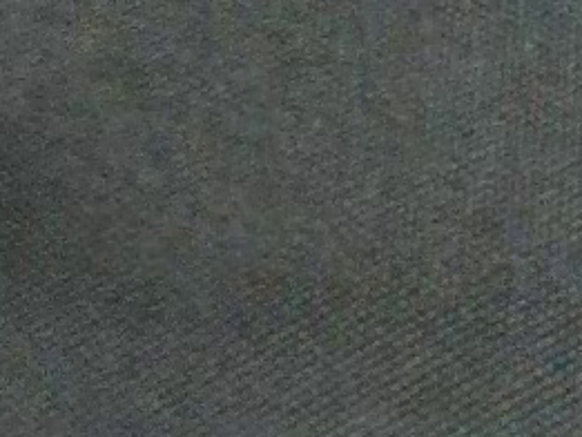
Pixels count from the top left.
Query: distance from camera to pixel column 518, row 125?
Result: 11.4 cm
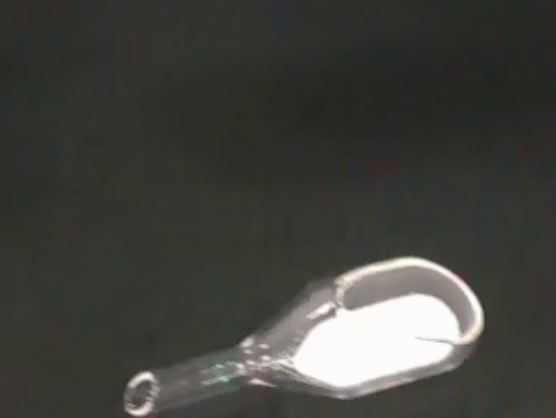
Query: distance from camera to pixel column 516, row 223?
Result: 37.7 cm
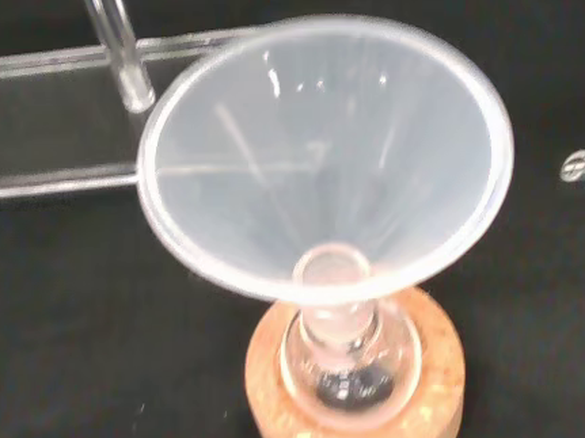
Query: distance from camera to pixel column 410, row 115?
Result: 22.5 cm
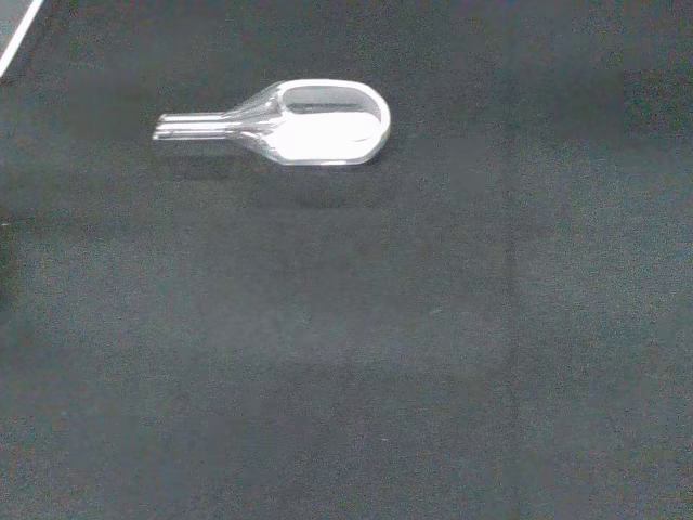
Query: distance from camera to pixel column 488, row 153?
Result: 28.5 cm
